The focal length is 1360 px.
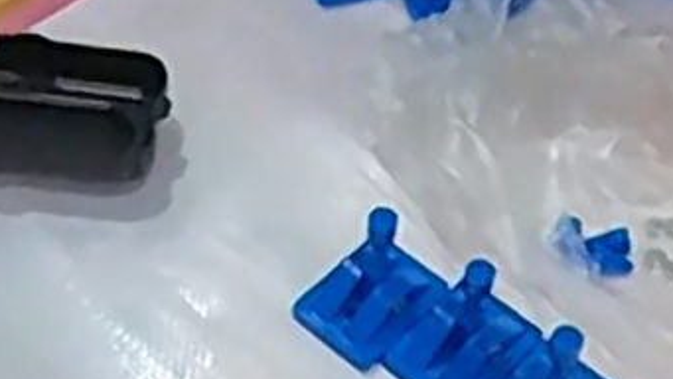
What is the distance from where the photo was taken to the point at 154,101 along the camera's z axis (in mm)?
480

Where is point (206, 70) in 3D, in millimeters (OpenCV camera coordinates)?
(-51, -47, 531)

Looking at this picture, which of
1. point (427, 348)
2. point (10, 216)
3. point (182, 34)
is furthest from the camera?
point (182, 34)

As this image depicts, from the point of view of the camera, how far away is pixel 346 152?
0.51 meters

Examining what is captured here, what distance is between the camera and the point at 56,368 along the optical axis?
1.453 feet

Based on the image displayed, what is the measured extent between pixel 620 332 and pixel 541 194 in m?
0.05

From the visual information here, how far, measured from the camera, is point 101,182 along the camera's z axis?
488mm

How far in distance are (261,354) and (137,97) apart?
0.11m

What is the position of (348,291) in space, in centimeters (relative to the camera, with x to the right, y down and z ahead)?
(0.4, 3.4, 44.8)

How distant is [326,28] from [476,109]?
10.5 cm

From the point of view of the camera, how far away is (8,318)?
453 mm

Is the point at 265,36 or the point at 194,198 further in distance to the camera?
the point at 265,36

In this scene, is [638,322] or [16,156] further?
[16,156]

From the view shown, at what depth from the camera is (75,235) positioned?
478mm

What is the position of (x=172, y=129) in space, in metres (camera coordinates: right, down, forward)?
(-0.059, -0.022, 0.491)

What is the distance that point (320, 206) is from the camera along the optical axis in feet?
1.61

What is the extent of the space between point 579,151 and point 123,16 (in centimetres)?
18.8

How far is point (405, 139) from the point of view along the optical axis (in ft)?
1.56

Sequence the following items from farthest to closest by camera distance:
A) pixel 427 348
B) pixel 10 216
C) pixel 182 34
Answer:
pixel 182 34, pixel 10 216, pixel 427 348

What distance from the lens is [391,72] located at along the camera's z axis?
49.0 centimetres

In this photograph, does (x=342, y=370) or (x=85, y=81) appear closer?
(x=342, y=370)

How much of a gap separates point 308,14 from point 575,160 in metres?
0.13

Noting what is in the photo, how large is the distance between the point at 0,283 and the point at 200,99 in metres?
0.11
